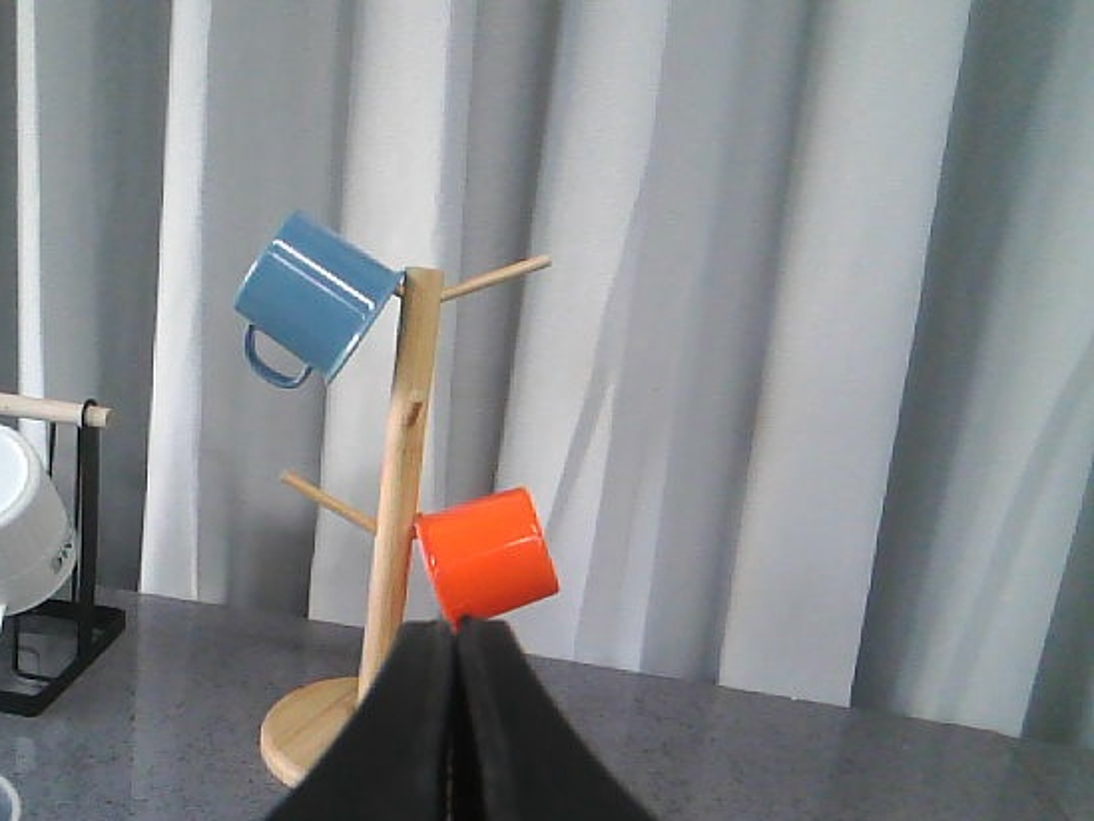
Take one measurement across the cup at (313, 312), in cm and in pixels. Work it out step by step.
Actual span ≈ 6.6 cm
Edge pixels: (251, 269), (358, 343)
Span in pixels = √((358 - 251)² + (343 - 269)²) = 130 px
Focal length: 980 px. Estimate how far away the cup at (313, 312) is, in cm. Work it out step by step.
Distance = focal length × actual span / span in pixels = 980 × 6.6 / 130 = 49.8 cm
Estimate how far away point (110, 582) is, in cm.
81.6
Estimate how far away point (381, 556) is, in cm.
56.2
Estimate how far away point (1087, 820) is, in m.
0.610
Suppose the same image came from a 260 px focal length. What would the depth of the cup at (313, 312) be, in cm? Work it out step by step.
Distance = focal length × actual span / span in pixels = 260 × 6.6 / 130 = 13.2 cm
